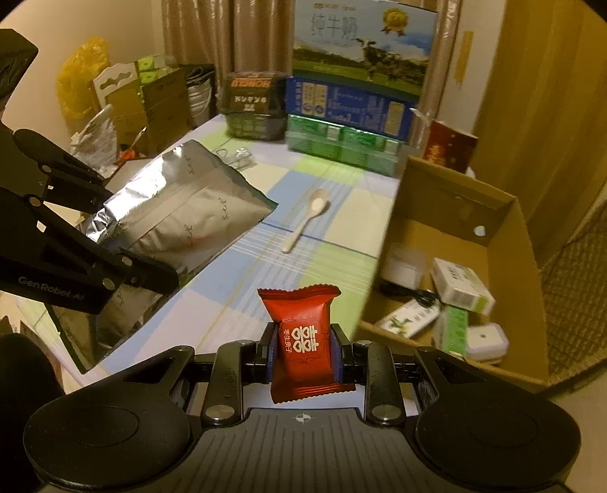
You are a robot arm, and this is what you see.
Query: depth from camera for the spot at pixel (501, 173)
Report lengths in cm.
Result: 63.0 cm or so.
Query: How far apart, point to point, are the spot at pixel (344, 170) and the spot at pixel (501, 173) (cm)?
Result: Around 47.1 cm.
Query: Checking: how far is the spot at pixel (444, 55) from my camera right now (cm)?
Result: Maybe 97.2 cm.
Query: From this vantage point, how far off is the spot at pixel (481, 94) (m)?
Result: I'd say 0.535 m.
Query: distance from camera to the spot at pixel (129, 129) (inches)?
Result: 41.5 in, roughly.
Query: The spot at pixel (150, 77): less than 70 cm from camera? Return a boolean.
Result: false
